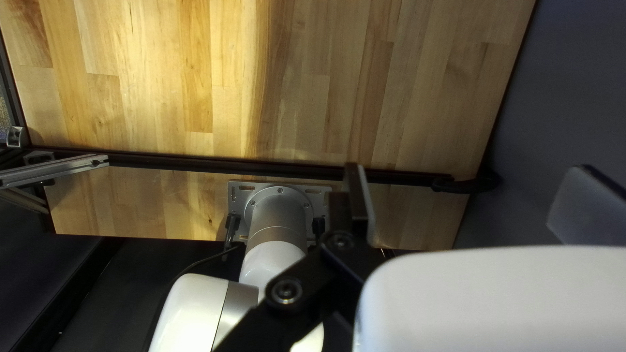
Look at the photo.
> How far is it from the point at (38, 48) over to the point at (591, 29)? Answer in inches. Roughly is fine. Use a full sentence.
The estimated distance from the point at (591, 29) to the point at (38, 48) is 30 inches.
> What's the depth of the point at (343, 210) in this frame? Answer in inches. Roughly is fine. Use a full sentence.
Measured from the camera, the point at (343, 210) is 5 inches away.
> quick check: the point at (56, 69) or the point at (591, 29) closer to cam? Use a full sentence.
Between the point at (56, 69) and the point at (591, 29), the one that comes first in depth is the point at (591, 29).
